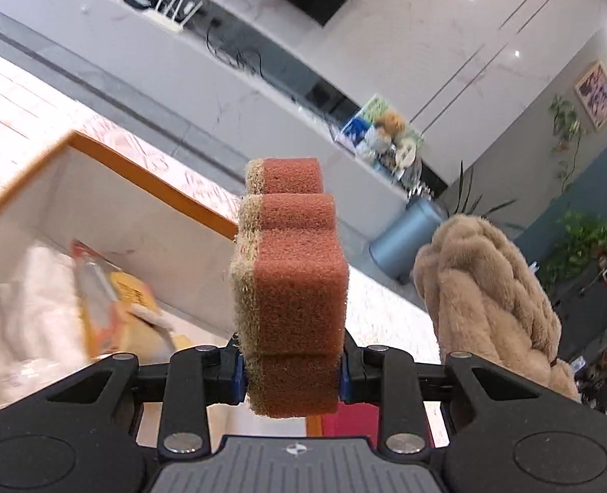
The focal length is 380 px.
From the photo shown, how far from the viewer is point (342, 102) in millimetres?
1716

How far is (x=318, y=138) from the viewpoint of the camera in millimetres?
1581

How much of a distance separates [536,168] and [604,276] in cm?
136.5

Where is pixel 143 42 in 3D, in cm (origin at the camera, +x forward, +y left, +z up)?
(125.0, 63.1, 80.9)

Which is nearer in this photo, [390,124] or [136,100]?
[136,100]

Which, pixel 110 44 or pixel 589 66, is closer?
pixel 110 44

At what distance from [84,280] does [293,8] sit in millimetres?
1603

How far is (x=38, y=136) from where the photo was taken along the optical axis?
1.074 feet

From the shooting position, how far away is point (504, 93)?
169.4 cm

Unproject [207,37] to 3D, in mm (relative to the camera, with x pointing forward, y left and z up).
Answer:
(1458, 421, 928)

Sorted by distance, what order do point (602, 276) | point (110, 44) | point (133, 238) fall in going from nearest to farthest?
point (133, 238) < point (110, 44) < point (602, 276)

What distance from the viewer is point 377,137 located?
1713mm

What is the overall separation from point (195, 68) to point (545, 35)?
177.6 cm

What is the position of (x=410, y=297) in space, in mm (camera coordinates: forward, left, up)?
(1788, -522, -248)

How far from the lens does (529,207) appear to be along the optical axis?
2155 mm

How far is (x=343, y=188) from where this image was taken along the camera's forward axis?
5.673 feet

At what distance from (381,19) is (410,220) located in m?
0.946

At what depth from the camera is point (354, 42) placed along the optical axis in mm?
1533

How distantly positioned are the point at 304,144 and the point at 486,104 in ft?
3.351

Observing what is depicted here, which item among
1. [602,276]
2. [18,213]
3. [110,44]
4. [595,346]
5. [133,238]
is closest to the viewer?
[18,213]

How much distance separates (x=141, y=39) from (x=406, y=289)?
164.5cm

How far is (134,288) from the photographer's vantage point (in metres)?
0.241

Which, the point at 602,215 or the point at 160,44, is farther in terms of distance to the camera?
the point at 602,215
